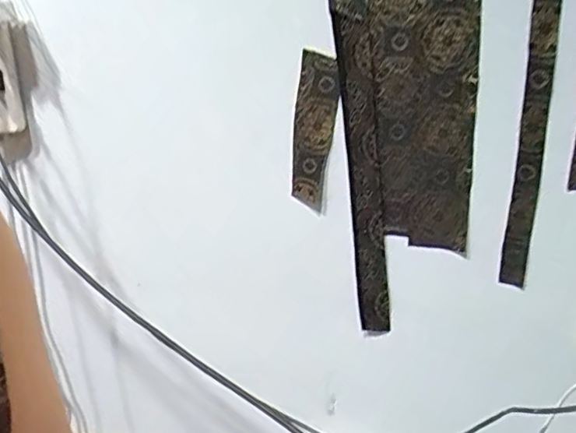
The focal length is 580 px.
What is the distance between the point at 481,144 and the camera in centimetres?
75.4

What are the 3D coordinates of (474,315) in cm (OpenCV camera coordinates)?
(21.6, 11.4, 67.0)

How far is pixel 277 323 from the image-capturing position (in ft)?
2.538

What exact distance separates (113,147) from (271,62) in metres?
0.267

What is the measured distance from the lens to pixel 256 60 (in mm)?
704

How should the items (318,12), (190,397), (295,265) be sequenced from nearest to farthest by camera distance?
(318,12), (295,265), (190,397)

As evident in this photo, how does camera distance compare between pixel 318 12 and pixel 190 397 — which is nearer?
pixel 318 12

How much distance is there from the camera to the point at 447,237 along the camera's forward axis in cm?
64.8

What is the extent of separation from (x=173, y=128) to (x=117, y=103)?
8.6 centimetres

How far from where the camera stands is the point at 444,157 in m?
0.614

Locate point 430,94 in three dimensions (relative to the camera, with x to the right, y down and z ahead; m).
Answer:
(0.151, -0.129, 0.612)

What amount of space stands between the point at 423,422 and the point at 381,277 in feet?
0.638

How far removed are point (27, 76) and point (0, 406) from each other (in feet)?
2.115

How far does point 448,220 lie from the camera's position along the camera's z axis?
0.641m

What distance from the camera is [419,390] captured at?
0.715 m

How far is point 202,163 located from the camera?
77.0 cm

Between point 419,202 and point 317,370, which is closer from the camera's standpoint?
point 419,202

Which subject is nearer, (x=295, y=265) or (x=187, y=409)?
(x=295, y=265)

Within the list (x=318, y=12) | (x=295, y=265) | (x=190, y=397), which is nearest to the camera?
(x=318, y=12)

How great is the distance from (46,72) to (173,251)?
295 millimetres

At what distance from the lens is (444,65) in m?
0.585

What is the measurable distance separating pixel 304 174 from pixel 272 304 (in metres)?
0.194

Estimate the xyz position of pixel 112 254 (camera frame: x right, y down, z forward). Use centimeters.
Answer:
(-24.6, 5.3, 80.9)
